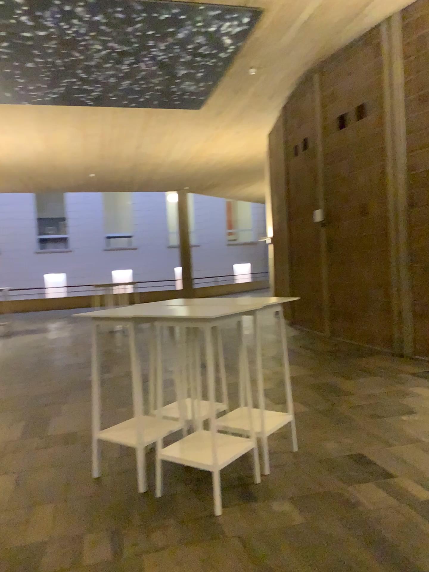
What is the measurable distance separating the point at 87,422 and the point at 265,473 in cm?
196

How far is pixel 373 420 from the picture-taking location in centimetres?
418

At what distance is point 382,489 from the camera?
295 centimetres

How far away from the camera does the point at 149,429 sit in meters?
3.39

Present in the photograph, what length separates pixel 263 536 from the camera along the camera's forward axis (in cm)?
253

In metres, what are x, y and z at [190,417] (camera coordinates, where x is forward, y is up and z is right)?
(3.67, -1.07, -0.18)

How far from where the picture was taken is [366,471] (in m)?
3.20

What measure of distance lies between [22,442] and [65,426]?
1.29 ft

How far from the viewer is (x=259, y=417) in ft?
11.3

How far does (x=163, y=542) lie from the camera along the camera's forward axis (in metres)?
2.53

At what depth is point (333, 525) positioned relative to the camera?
8.51ft

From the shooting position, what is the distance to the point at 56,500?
306 centimetres

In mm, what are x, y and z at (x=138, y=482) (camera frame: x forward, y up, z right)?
(3178, -1358, -502)

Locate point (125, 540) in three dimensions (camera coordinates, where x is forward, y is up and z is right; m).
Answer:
(2.56, -1.41, -0.48)
